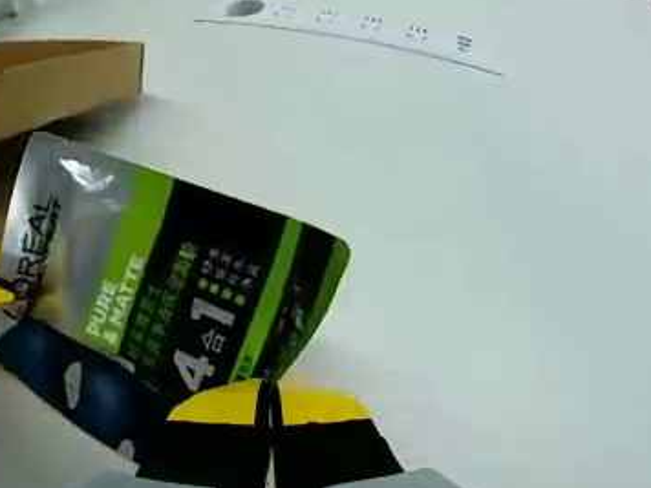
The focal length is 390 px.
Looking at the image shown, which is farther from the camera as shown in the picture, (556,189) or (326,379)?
(556,189)

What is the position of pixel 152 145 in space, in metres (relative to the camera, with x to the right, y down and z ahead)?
(-0.112, -0.064, 0.228)

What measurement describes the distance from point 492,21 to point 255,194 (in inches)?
12.20

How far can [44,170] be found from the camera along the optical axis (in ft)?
0.457

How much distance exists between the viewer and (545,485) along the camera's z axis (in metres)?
0.129

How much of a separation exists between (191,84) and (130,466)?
257 millimetres

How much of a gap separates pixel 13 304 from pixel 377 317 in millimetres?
170

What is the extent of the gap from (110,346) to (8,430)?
0.307ft

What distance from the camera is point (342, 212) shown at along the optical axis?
202mm

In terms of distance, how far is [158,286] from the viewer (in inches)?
5.37

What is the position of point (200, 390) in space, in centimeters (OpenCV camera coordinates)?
(-4.5, 5.6, 13.2)

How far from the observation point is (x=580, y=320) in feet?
0.554

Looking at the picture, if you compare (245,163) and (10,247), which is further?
(245,163)

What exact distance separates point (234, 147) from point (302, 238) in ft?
0.404

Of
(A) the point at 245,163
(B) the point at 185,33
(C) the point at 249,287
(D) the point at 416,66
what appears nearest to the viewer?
(C) the point at 249,287

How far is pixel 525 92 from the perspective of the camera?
0.259m

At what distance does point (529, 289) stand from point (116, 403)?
0.200 metres

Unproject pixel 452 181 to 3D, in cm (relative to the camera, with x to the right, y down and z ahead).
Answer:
(7.4, -3.4, 21.3)

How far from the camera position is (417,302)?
0.581ft

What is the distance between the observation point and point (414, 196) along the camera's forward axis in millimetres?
207

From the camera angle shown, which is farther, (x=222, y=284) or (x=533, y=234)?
(x=533, y=234)

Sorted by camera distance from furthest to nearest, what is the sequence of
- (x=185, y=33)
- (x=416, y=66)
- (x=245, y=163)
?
1. (x=185, y=33)
2. (x=416, y=66)
3. (x=245, y=163)

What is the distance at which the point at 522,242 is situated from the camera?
0.632ft
